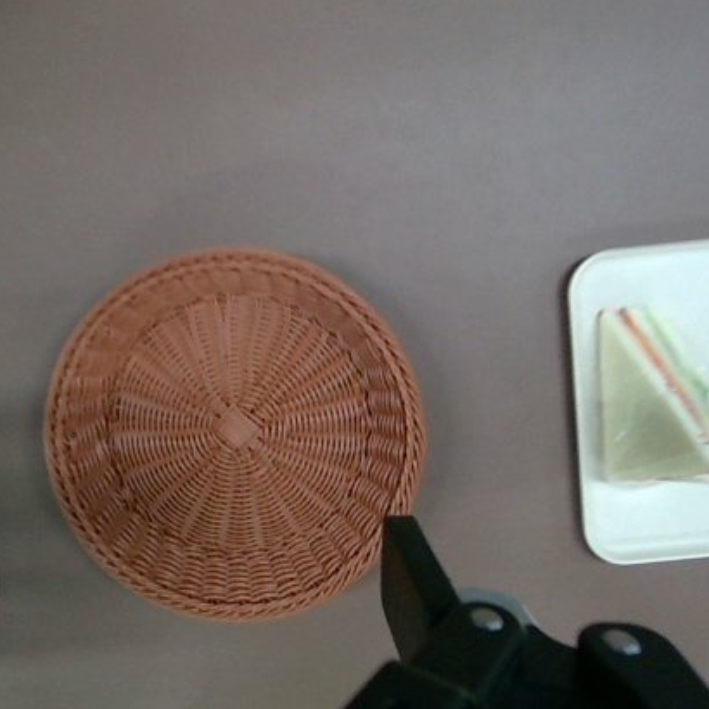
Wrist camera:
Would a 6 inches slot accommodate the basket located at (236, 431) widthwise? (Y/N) N
